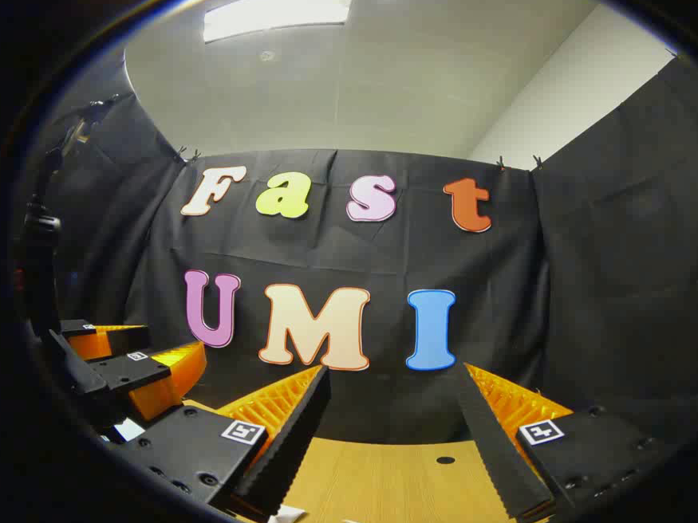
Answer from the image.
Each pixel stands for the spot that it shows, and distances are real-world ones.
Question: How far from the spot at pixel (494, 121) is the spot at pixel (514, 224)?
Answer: Around 2.178 metres.

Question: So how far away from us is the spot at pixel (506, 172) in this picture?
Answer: 1.072 metres, roughly.

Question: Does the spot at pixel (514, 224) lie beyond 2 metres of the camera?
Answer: No.

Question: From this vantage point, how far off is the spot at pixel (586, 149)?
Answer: 0.639 metres from the camera.

